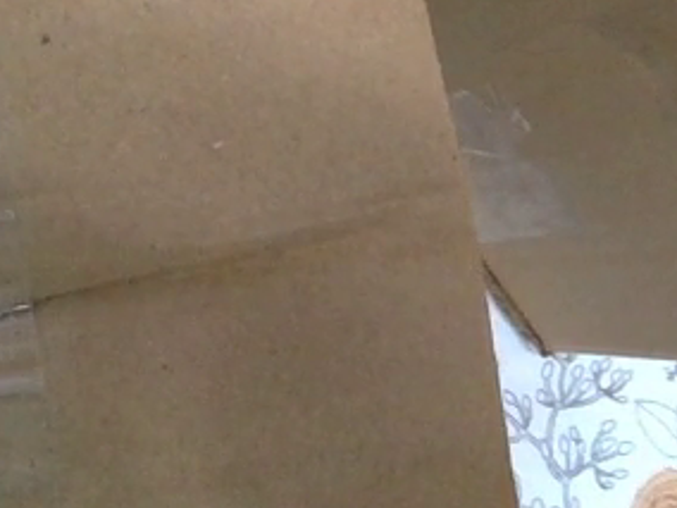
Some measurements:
how far away is the surface at (x=72, y=3) from the camera in this shot
about 84 millimeters
How far does the camera sit from the surface at (x=492, y=127)?
about 234 millimeters
Give the 3D distance separating the express box at (x=129, y=146) and the surface at (x=79, y=137).
about 5 millimeters
I need to know which of the express box at (x=129, y=146) and the surface at (x=606, y=208) is farther from the camera.
the surface at (x=606, y=208)
From where this photo was taken, how far away is the surface at (x=344, y=213)?
about 95 millimeters
